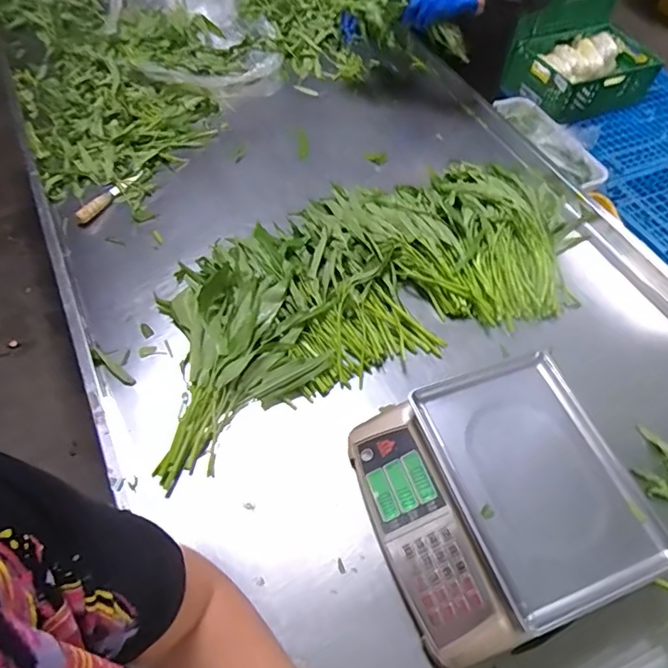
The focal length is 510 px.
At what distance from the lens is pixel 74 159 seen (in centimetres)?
102.7

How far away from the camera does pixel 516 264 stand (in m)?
0.876

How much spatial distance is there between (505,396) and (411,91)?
0.957 meters

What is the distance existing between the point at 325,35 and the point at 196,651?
1426mm

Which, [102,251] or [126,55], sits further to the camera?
[126,55]

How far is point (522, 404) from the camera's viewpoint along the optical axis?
67.7 cm

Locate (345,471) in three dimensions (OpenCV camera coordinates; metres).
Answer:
(0.017, 0.197, 0.727)

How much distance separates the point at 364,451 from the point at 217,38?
117.5 centimetres

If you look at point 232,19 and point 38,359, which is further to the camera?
point 38,359

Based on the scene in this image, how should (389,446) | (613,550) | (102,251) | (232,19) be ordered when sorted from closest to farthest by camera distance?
(613,550) < (389,446) < (102,251) < (232,19)

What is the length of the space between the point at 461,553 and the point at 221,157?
85.2 centimetres

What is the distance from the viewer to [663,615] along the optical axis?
628 millimetres

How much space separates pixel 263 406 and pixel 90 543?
40.4 cm

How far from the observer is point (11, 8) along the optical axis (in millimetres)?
1290

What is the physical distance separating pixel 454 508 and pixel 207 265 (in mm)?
560

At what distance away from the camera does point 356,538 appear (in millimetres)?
673

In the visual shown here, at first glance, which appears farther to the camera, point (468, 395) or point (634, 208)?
point (634, 208)

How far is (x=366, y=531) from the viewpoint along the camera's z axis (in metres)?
0.677

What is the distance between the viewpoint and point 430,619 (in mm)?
600

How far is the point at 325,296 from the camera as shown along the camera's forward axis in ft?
2.715

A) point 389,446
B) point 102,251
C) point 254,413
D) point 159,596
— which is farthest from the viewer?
point 102,251

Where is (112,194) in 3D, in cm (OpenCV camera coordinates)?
(-42.7, -27.0, 98.2)

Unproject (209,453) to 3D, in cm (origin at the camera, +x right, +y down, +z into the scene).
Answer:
(-17.8, 17.2, 72.9)
